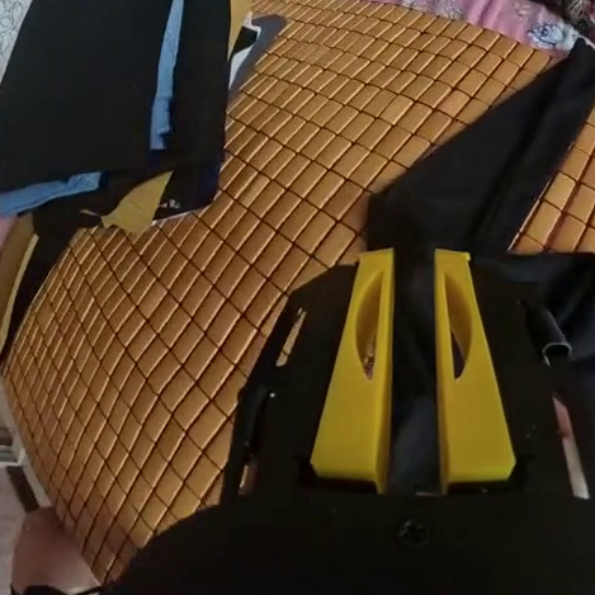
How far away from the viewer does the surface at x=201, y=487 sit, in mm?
288
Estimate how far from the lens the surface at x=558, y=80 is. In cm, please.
24.8
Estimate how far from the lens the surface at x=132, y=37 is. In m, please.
0.242
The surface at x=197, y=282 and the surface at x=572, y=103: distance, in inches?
16.1
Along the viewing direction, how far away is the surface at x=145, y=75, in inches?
9.7
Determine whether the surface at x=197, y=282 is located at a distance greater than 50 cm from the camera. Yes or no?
No
